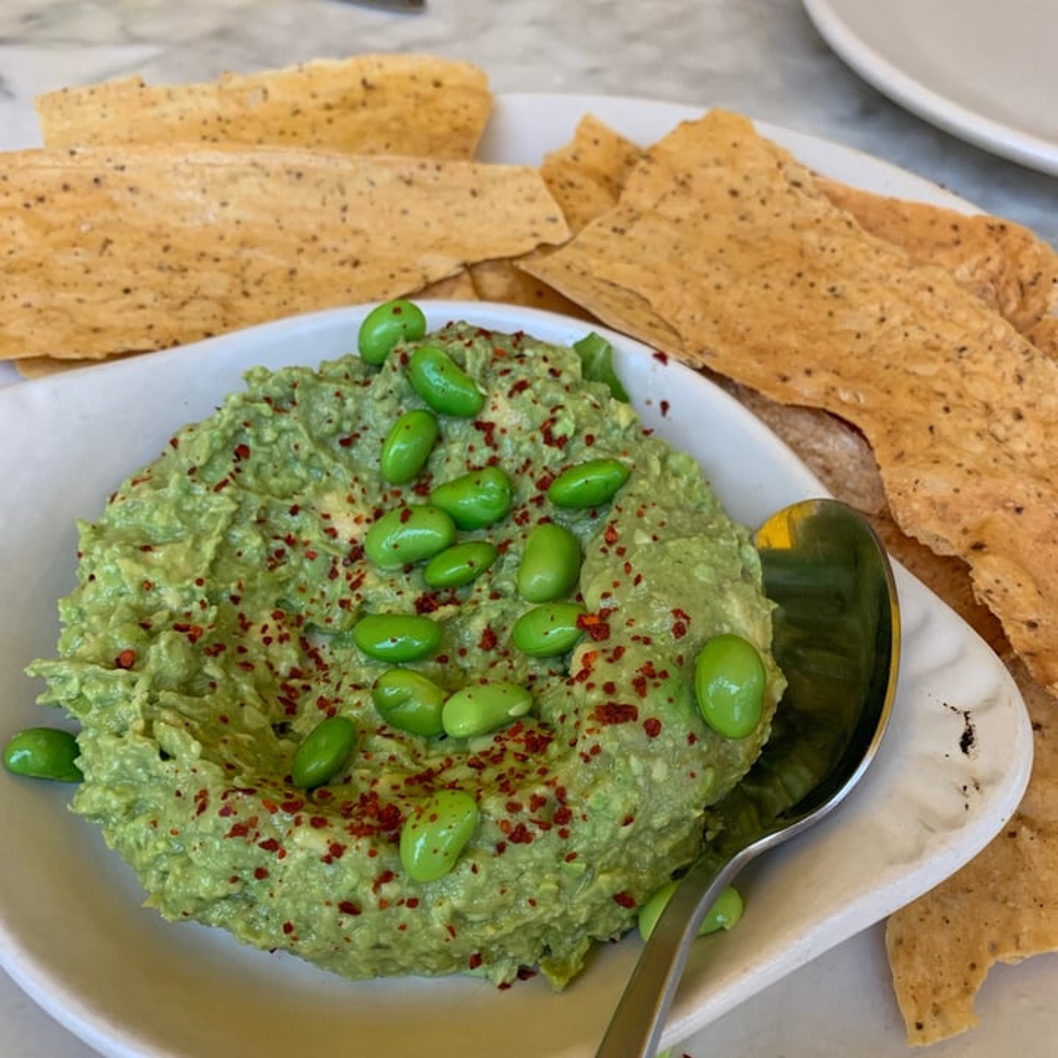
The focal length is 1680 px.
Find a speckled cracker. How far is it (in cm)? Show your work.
Position in the image: (291, 108)
Edge pixels: (40, 116), (490, 103)
Size in the image = √((490 − 40)² + (116 − 103)²) = 450 px
True size ≈ 9.6 cm
Depth = focal length × true size / size in the image = 1680 × 9.6 / 450 = 35.8 cm
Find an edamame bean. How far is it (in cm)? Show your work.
Position in the image: (731, 685)
Edge pixels: (725, 634), (735, 738)
Size in the image = √((735 − 725)² + (738 − 634)²) = 104 px
True size ≈ 1.4 cm
Depth = focal length × true size / size in the image = 1680 × 1.4 / 104 = 22.6 cm
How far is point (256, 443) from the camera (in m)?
0.267
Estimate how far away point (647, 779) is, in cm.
22.6
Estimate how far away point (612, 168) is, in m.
0.357
